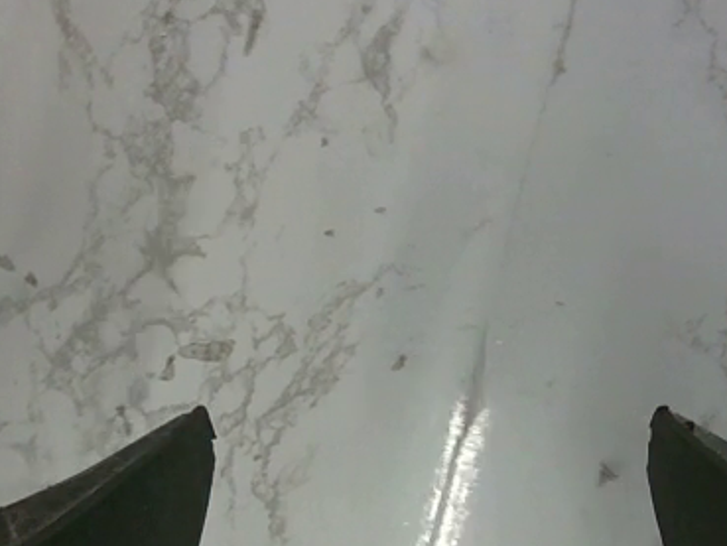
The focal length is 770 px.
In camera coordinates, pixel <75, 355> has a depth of 35.3 centimeters.
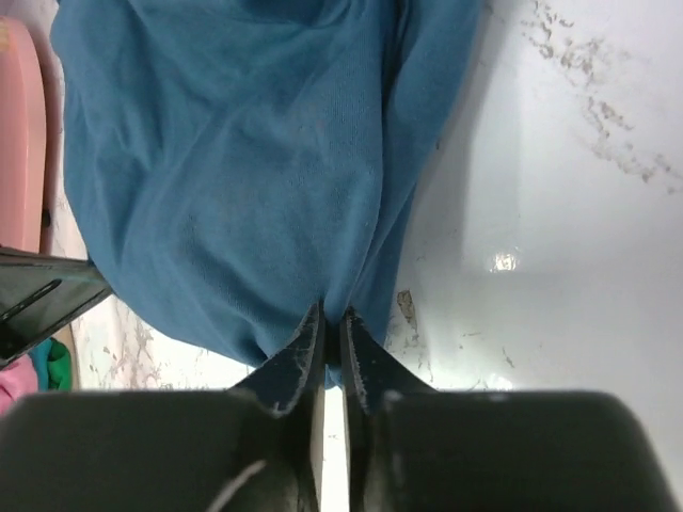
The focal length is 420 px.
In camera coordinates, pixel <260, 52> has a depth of 16.0 centimeters.
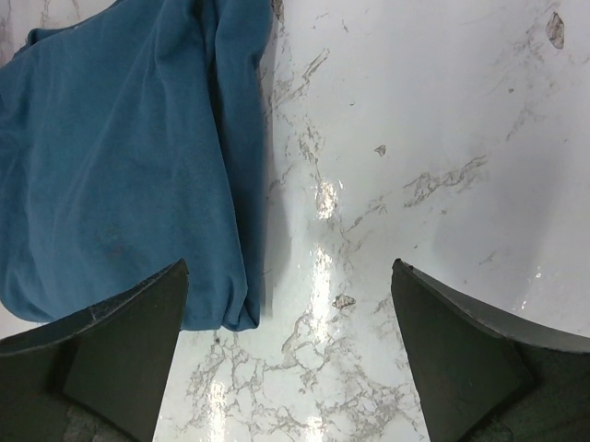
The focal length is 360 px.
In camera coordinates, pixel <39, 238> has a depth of 25.3 centimeters.
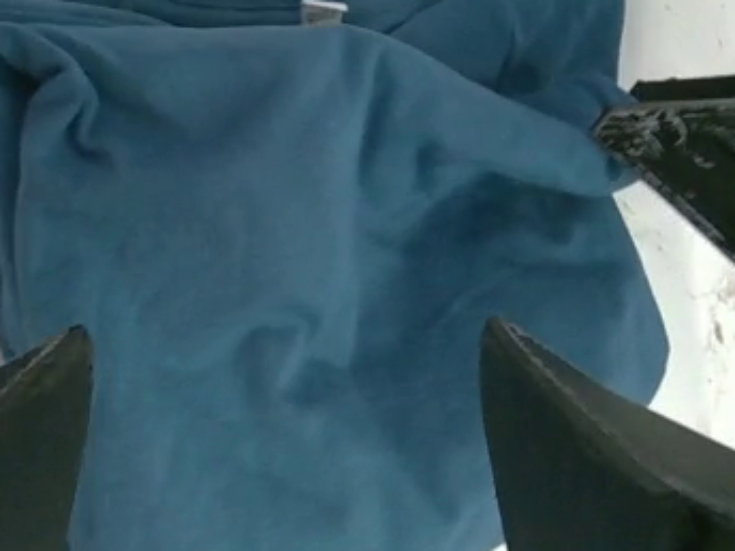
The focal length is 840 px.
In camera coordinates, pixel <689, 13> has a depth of 39.8 centimeters.
